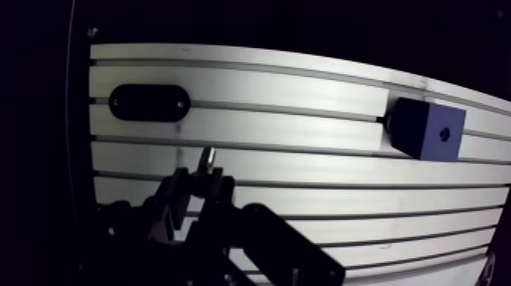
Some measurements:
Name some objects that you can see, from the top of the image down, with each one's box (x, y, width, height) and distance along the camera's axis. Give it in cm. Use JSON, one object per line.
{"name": "black oval plate", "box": [109, 84, 81, 38], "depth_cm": 33.3}
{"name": "dark blue block", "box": [385, 98, 80, 63], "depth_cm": 31.9}

